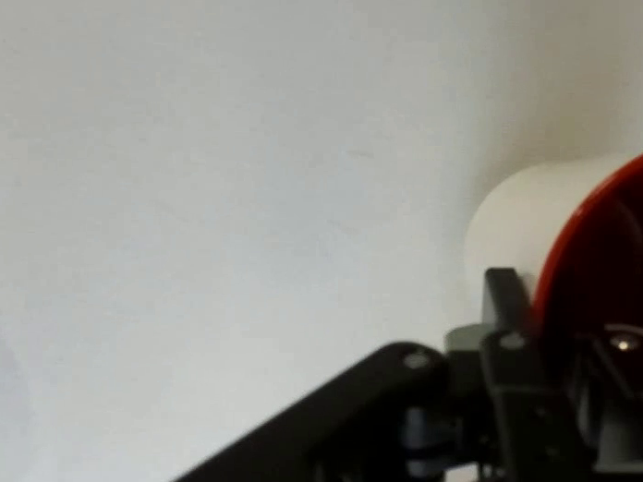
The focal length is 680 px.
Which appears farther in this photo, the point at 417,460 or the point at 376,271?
the point at 376,271

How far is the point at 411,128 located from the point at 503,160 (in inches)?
1.53

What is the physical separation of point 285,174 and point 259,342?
0.065 m

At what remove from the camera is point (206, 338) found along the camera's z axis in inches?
10.26

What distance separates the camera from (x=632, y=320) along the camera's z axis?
236 mm

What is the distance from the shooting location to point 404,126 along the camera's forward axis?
25.4cm

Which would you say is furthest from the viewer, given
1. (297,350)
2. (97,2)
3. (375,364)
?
(297,350)

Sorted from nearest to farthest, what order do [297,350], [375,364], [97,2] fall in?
[375,364] → [97,2] → [297,350]

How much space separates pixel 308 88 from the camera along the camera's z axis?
0.248 metres

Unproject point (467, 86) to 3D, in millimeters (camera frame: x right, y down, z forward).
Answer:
(56, -59, 254)

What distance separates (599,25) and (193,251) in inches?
7.00

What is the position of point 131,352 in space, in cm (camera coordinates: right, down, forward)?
(-6.9, 4.1, 25.9)

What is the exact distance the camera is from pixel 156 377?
26.1 centimetres

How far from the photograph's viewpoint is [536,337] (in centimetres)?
13.5

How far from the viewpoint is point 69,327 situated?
0.837 feet

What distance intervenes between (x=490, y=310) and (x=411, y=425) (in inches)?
1.66

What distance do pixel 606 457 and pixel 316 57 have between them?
0.175 metres

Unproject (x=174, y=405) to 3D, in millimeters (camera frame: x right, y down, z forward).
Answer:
(-55, 62, 264)

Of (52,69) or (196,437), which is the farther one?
(196,437)

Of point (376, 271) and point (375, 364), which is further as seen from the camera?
point (376, 271)

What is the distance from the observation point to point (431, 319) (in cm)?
26.8

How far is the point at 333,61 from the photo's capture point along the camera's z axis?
0.248 meters

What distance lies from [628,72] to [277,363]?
181 mm
